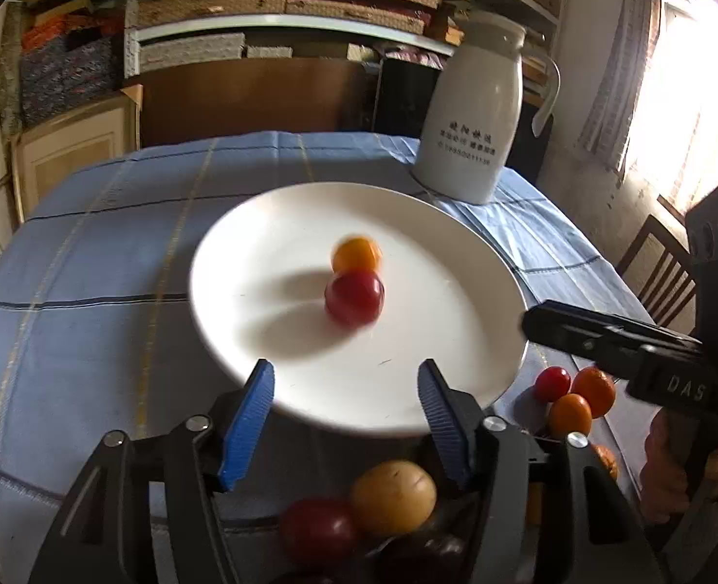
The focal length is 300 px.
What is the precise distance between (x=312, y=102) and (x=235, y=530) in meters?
1.169

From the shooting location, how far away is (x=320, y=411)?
0.440 ft

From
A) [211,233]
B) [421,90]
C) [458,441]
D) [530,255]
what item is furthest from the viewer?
[421,90]

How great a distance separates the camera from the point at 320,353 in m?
0.187

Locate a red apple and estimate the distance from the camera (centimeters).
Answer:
(355,297), 18.6 centimeters

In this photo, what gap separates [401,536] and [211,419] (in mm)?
124

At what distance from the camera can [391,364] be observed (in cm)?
19.1

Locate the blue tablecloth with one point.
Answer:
[82,288]

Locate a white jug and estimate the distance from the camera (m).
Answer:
(471, 117), 0.334 m

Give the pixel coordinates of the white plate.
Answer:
[252,356]

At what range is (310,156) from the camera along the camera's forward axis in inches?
17.48

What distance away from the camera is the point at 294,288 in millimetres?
225

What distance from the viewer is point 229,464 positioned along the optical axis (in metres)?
0.063

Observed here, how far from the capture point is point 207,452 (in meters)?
0.063

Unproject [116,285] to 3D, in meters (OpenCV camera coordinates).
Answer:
(-0.211, -0.006, 0.198)

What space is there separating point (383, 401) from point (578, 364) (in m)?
0.208

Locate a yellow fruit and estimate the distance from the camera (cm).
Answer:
[394,497], 11.2 cm

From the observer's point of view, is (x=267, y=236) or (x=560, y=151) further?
(x=560, y=151)

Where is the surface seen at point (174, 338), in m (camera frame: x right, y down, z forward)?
(-0.129, 0.033, 0.180)

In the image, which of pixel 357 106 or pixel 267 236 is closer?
pixel 267 236

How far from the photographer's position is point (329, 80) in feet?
2.935

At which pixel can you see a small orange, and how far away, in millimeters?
(357,254), 213 millimeters

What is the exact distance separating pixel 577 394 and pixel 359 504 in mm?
172
